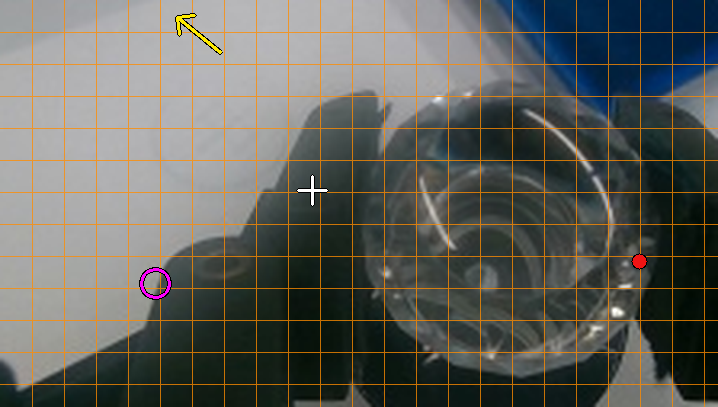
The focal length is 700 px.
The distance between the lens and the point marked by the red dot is 8.2cm.
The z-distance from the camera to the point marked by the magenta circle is 19.2cm.
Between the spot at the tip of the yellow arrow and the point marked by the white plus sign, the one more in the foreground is the point marked by the white plus sign.
